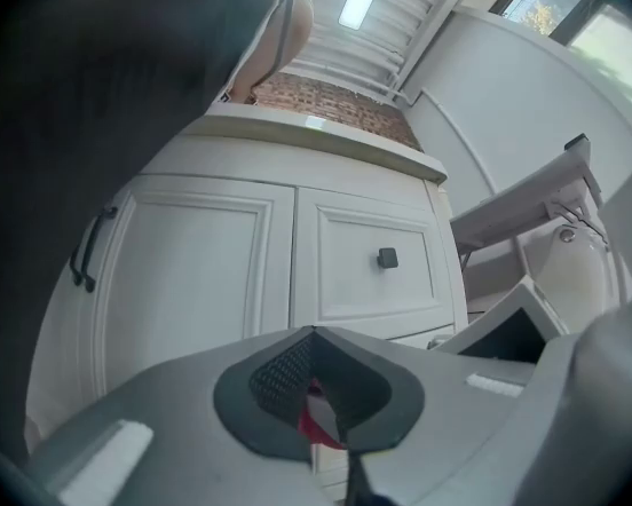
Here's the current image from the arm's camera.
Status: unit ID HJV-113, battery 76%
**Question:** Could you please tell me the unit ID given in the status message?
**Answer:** HJV-113

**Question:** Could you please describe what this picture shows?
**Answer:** A low, tilted view past a grey gripper shows white cabinetry with dark handles, a patch of brick wall above it, and white walls with part of a window at the upper right.

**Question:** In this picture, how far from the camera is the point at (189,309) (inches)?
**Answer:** 6.6

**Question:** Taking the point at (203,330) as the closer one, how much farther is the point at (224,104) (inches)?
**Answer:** 2.0

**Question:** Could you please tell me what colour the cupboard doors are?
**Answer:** White

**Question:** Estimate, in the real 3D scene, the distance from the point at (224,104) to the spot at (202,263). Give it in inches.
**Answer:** 10.6

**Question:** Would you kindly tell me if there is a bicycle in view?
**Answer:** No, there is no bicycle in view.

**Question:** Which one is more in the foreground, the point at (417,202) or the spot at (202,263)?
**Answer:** spot at (202,263)

